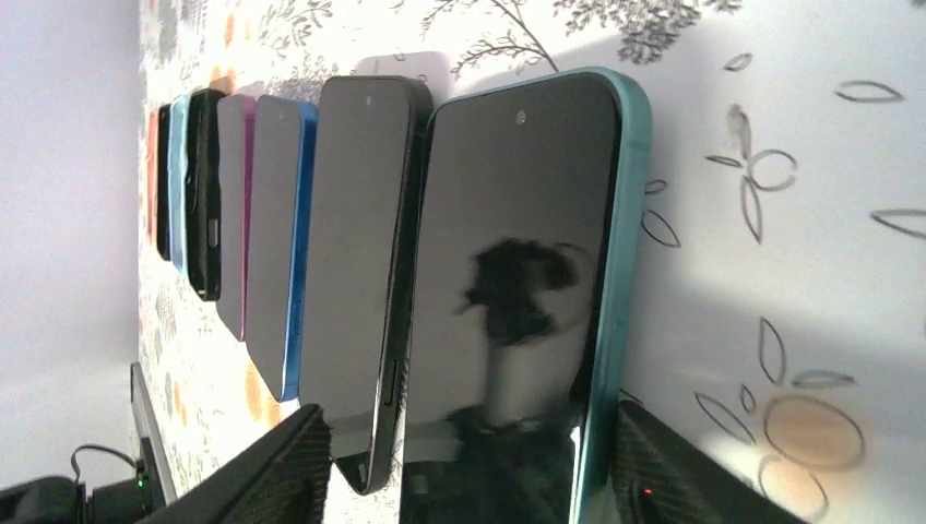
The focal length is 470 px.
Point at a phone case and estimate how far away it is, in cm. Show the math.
Position in the image: (201, 185)
Edges: (200, 297), (206, 88)
Span in pixels = √((206 − 200)² + (297 − 88)²) = 209 px
Physical span ≈ 15.4 cm
Distance from the camera = focal length × physical span / span in pixels = 470 × 15.4 / 209 = 34.6 cm
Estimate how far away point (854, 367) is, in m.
0.068
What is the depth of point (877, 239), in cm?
6.6
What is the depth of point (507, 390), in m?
0.105
